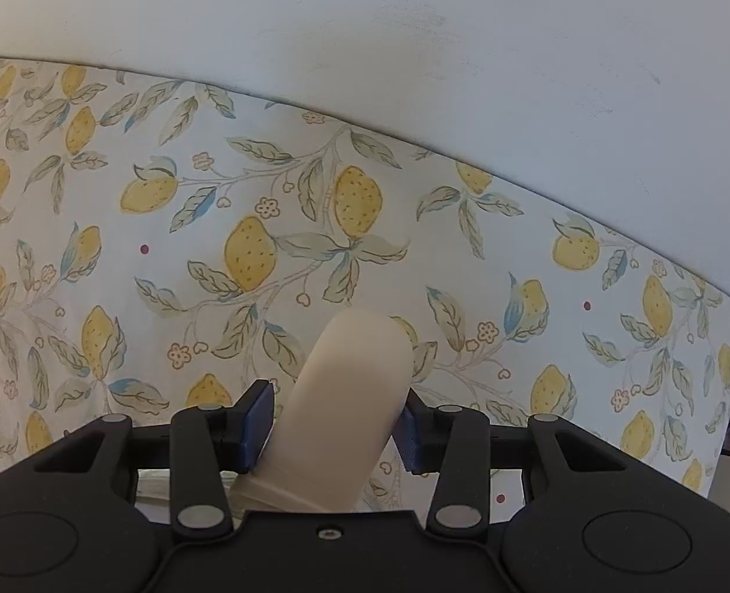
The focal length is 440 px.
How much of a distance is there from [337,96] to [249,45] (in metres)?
0.069

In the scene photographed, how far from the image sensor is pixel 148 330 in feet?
0.870

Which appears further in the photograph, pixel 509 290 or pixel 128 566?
pixel 509 290

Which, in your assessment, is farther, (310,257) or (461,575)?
(310,257)

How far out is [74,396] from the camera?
0.253m

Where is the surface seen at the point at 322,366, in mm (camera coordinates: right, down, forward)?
(-12, 19, 117)

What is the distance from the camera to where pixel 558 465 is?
0.071 m

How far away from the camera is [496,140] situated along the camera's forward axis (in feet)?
0.855

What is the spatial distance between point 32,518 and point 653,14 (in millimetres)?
236

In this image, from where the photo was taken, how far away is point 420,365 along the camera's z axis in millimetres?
279

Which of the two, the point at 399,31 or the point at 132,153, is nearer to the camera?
the point at 399,31

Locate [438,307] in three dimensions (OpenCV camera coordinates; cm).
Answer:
(4.9, 0.7, 28.3)

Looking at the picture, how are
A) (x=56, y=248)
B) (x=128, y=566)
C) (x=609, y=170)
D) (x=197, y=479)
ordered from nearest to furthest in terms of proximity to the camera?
(x=128, y=566) < (x=197, y=479) < (x=609, y=170) < (x=56, y=248)

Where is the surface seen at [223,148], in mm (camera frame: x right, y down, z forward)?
(-100, -106, 284)

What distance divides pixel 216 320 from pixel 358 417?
18.5 centimetres

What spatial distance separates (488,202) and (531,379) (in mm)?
128

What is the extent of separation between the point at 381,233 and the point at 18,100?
367 mm

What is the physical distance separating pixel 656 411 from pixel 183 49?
17.84 inches

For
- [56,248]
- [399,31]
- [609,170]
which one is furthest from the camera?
[56,248]

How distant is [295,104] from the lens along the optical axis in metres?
0.297

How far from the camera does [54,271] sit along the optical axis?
262 millimetres

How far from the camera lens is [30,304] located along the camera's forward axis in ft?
0.843

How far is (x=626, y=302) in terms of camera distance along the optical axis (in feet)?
0.966
